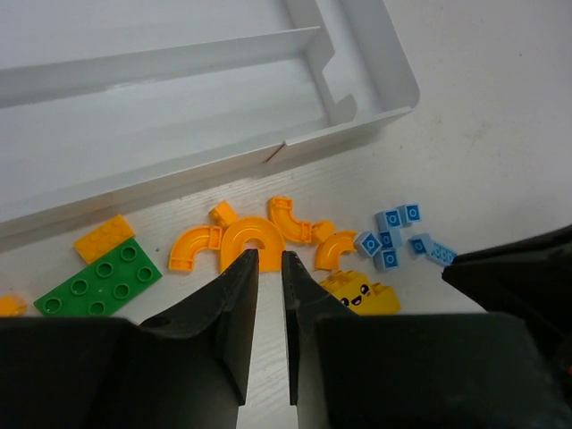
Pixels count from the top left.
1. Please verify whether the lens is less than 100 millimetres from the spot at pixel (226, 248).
No
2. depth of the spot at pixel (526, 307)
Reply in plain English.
The spot at pixel (526, 307) is at a depth of 202 millimetres.
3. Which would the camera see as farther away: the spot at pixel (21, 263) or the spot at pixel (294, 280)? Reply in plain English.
Of the pair the spot at pixel (21, 263) and the spot at pixel (294, 280), the one farther out is the spot at pixel (21, 263).
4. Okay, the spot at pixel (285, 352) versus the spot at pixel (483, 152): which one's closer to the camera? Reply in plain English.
Weighing the spot at pixel (285, 352) against the spot at pixel (483, 152) for camera distance, the nearer is the spot at pixel (285, 352).
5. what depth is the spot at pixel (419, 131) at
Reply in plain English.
In camera coordinates, the spot at pixel (419, 131) has a depth of 335 millimetres.
